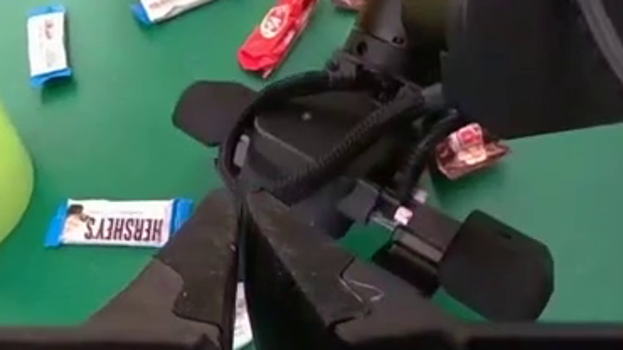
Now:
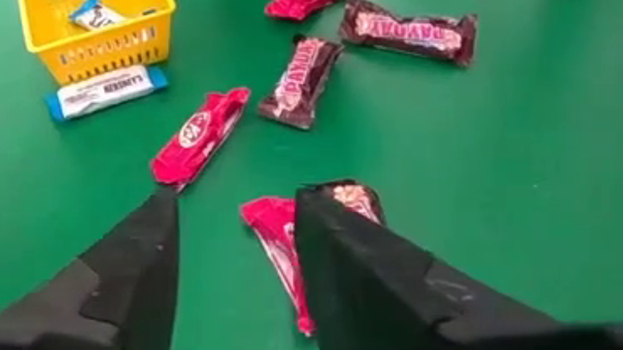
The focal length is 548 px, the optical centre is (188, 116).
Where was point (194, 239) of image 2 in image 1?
hidden
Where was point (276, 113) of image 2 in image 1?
[349, 1]
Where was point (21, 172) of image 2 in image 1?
[117, 72]
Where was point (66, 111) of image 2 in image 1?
[152, 16]
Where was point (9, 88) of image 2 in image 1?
[93, 1]
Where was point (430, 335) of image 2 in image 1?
on the gripper
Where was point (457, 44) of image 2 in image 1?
out of view
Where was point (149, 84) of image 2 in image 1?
out of view
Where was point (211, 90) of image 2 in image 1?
out of view
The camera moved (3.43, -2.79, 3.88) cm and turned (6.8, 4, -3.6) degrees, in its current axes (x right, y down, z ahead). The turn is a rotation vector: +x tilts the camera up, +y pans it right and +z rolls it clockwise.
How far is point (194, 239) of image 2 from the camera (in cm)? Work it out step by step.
Match in image 1: hidden, so can't triangulate
Estimated depth ≈ 33.5 cm
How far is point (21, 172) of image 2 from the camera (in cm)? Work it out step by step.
Match in image 1: (117, 72)
Lens distortion: small
With the camera's turn undone = (117, 72) rotated by (-6.8, -4, 3.6) degrees = (79, 131)
Disparity in x = 79 - 21 = 58 px
Pixels from centre = 79 - 188 = -109 px
Depth = (focal length * move right - pixels from centre * move ahead) / disparity = (548 * 3.43 - (-109) * 3.88) / 58 = (1879.64 - (-422.92)) / 58 = 2302.56 / 58 = 39.7 cm
